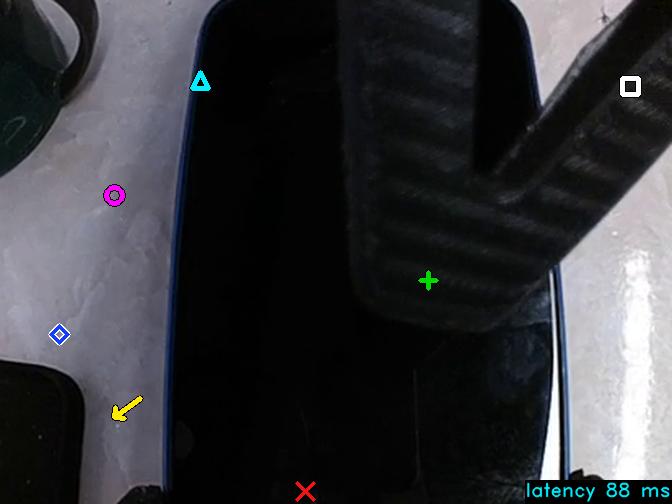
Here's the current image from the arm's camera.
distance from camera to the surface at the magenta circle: 19.9 cm
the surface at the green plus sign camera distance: 5.0 cm
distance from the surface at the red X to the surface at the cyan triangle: 8.2 cm
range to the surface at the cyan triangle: 11.2 cm
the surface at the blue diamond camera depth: 18.3 cm
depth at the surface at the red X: 9.6 cm
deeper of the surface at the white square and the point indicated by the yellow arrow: The point indicated by the yellow arrow
